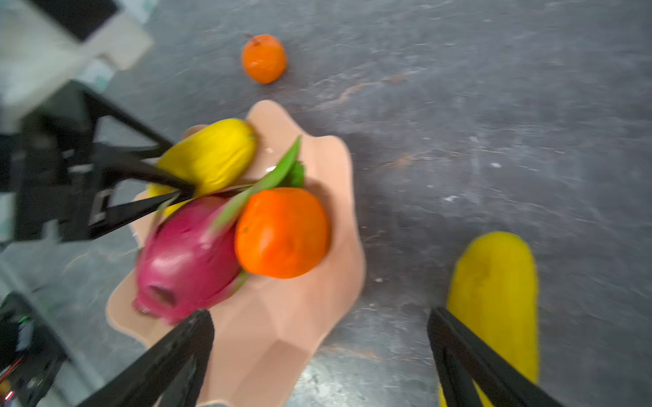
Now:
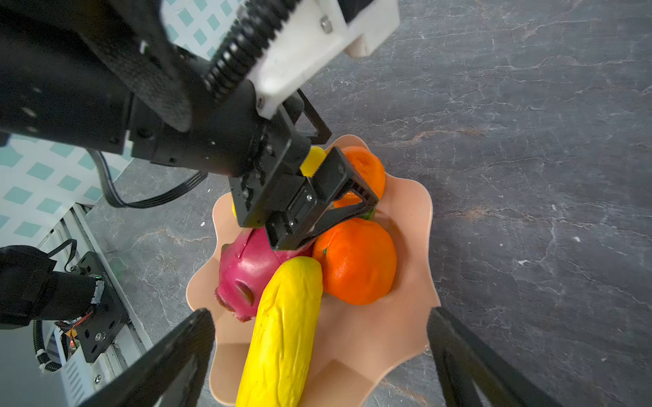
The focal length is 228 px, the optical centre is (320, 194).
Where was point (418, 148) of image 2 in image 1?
[346, 106]
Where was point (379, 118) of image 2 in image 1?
[305, 82]
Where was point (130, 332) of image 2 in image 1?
[71, 368]
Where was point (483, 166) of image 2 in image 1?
[407, 111]
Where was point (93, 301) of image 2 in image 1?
[19, 347]
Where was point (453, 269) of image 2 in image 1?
[389, 220]
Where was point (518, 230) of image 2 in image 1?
[444, 168]
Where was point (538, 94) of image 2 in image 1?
[451, 29]
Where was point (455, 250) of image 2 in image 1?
[389, 201]
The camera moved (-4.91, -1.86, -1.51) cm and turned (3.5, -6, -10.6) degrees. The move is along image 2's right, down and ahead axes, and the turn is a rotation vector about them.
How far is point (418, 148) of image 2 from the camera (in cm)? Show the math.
Same point in image 1: (346, 106)
Lens distortion: small
Without the rotation = (346, 106) rotated by (-3.5, 6, 10.6) degrees = (384, 128)
Disparity in x = 384 − 418 = -34 px
Pixels from centre = 384 − 320 = 64 px
Depth = (focal length × move right − pixels from centre × move ahead) / disparity = (228 × (-4.91) − 64 × (-1.51)) / (-34) = (-1119.48 − (-96.64)) / (-34) = -1022.84 / (-34) = 30.1 cm
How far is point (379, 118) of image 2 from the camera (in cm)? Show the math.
Same point in image 1: (305, 82)
Lens distortion: small, but non-square pixels can throw off triangulation
Depth by eye ≈ 33.6 cm
